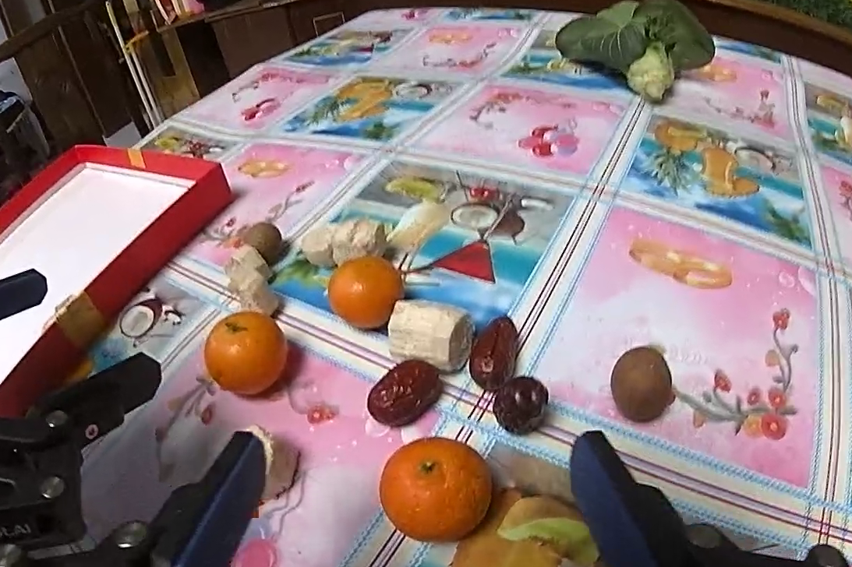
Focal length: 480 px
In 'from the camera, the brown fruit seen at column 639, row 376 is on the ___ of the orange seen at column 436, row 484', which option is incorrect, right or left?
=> Left
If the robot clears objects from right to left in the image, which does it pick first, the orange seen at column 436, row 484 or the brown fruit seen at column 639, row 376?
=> The brown fruit
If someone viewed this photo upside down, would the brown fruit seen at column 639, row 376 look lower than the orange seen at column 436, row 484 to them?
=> Yes
